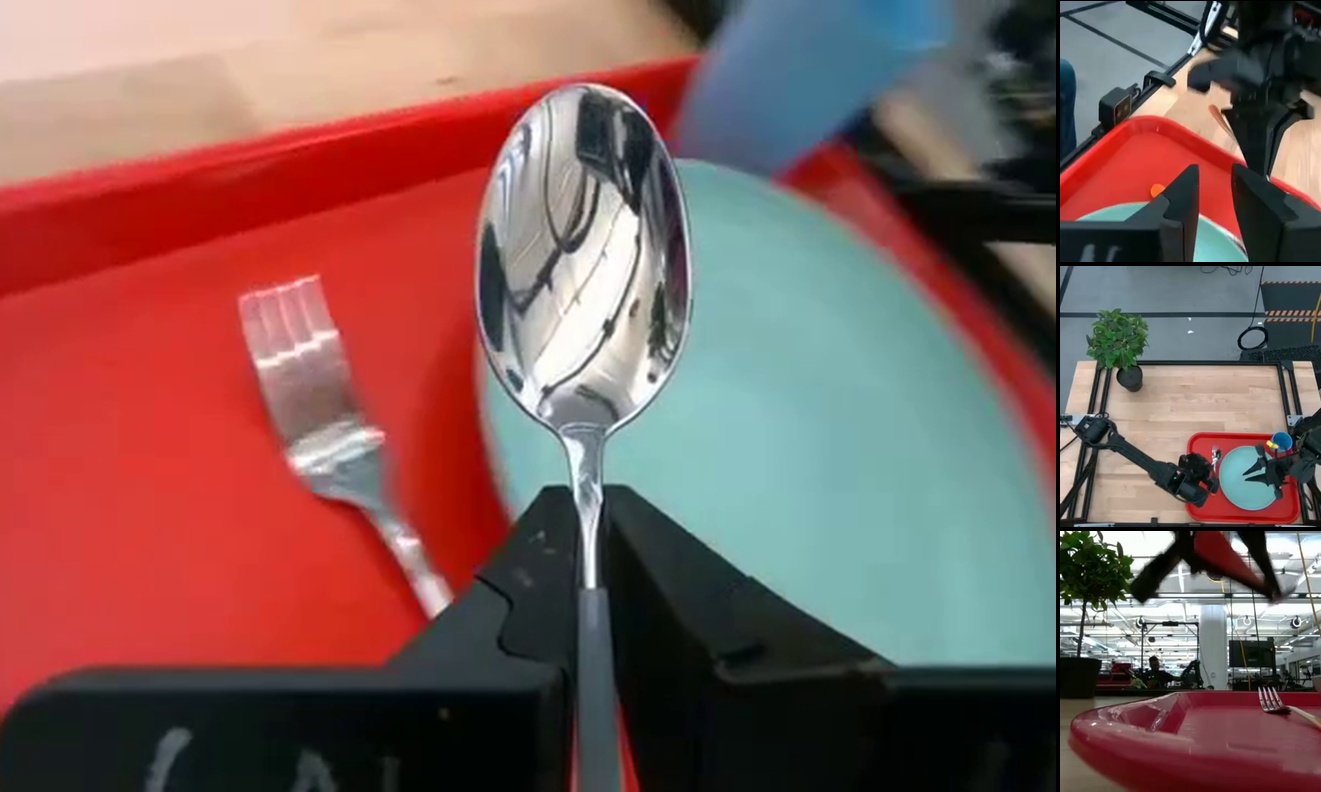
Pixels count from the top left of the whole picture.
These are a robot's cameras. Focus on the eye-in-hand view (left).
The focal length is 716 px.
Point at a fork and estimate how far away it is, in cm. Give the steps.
Position in the image: (313, 395)
Edges: (294, 474), (384, 436)
Span in the image = sqrt((384 - 294)**2 + (474 - 436)**2) = 98 px
Actual span ~ 2.9 cm
Distance = focal length * actual span / span in the image = 716 * 2.9 / 98 = 21.2 cm
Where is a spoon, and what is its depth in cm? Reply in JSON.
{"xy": [583, 243], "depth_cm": 11.5}
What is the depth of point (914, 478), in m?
0.302
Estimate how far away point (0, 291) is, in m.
0.199
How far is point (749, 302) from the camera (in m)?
0.315
